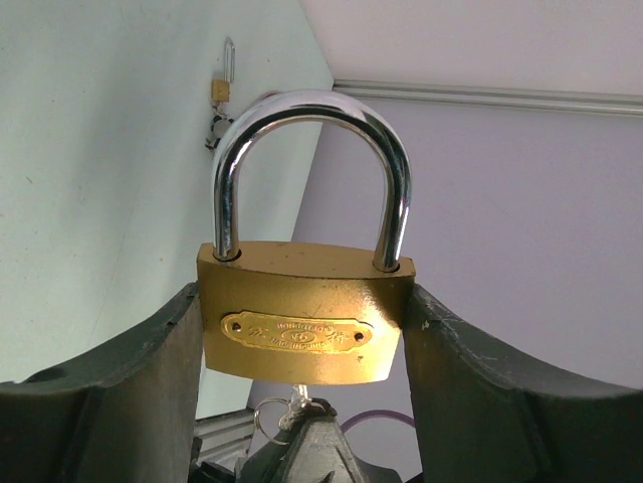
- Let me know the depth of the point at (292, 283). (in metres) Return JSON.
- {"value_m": 0.127}
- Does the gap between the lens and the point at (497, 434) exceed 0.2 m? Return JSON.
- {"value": false}
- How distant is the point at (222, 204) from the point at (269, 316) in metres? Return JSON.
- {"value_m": 0.038}
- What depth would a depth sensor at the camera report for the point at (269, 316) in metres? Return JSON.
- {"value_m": 0.134}
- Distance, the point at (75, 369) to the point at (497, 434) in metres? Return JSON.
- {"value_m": 0.074}
